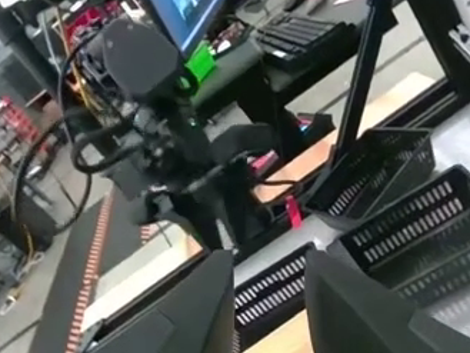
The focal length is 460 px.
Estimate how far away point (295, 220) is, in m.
0.671
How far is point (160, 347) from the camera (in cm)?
6.2
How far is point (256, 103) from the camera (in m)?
1.041
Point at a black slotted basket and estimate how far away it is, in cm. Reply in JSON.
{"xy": [435, 242], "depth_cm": 49.7}
